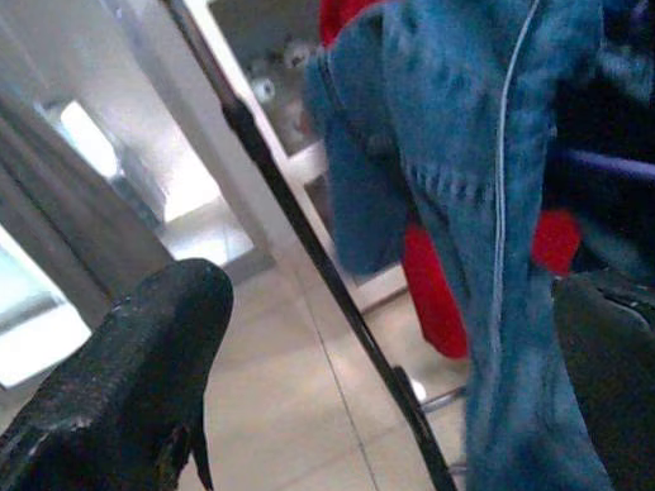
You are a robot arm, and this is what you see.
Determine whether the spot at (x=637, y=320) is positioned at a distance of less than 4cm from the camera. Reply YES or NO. NO.
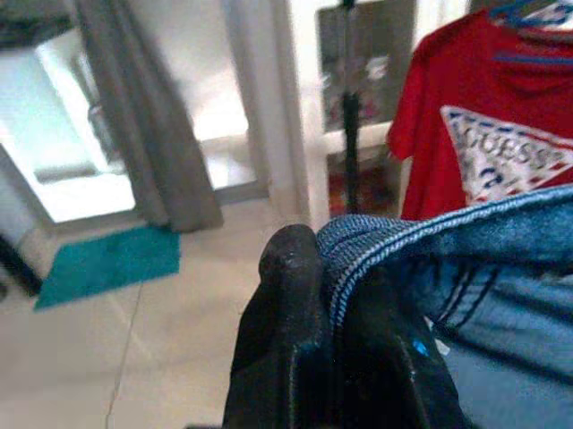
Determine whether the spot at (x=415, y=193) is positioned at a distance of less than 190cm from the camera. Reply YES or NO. YES.
